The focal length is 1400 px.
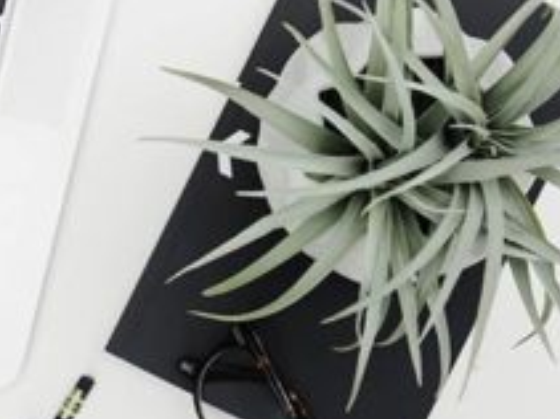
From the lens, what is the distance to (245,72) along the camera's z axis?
718 mm

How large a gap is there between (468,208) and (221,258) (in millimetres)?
202

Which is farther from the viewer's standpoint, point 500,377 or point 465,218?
point 500,377

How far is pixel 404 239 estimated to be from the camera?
571mm

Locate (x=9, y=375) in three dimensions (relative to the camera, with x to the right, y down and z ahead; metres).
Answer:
(-0.14, 0.08, 0.70)

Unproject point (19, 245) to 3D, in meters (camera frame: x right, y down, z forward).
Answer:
(-0.13, 0.02, 0.69)

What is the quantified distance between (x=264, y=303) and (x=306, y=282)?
157mm

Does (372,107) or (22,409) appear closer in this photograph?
(372,107)

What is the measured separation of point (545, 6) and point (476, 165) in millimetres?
224

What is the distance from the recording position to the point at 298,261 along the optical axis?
2.37ft

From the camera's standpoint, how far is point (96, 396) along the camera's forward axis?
72cm

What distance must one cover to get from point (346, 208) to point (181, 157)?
172mm

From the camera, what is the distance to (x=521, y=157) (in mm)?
522

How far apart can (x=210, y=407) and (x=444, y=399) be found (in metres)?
0.12

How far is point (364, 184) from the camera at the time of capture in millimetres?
521

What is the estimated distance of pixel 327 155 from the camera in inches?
22.3

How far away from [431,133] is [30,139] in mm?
225

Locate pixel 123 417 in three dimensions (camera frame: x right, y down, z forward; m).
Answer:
(-0.08, 0.11, 0.72)

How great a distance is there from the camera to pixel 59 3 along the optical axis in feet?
2.25

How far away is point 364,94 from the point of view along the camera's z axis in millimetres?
580
